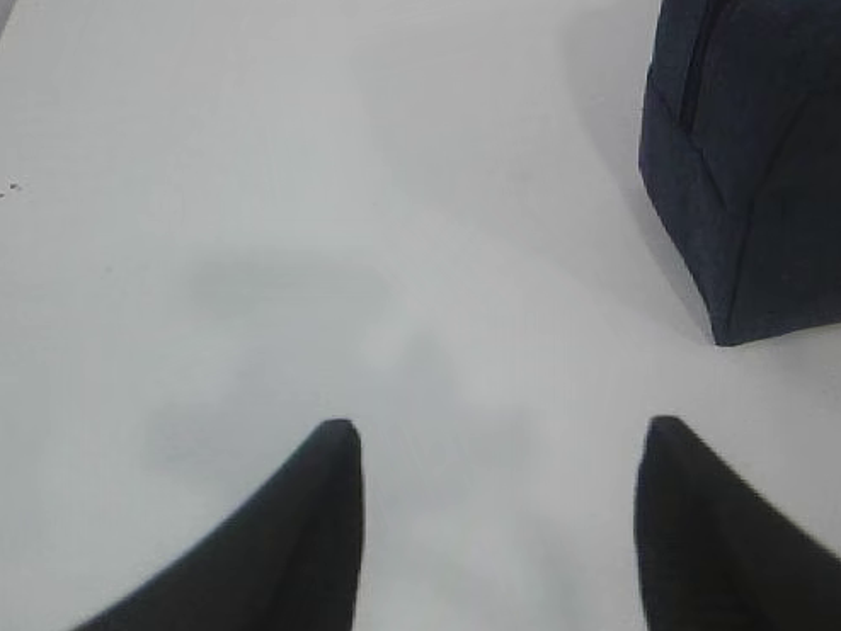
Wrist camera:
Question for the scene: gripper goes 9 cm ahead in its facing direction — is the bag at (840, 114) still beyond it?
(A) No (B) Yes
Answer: B
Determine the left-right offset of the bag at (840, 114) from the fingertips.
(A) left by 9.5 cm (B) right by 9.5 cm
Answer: B
